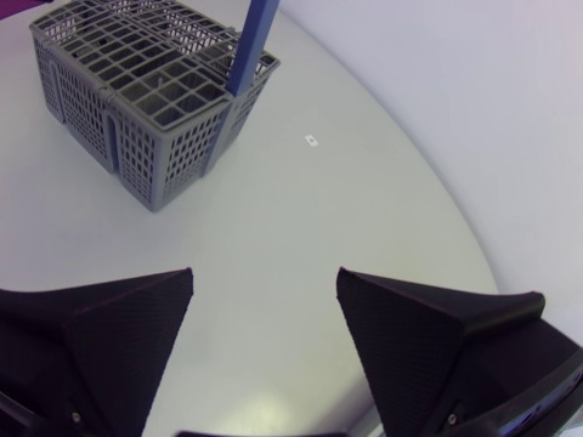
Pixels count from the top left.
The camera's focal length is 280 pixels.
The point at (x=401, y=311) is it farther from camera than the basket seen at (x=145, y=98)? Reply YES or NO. NO.
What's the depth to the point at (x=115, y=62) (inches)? 5.7 in.
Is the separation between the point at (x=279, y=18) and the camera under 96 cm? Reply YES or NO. YES.
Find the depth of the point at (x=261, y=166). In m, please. 0.319 m.
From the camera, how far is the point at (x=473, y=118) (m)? 0.431 m.
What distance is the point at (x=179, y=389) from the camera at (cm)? 18.5 cm.
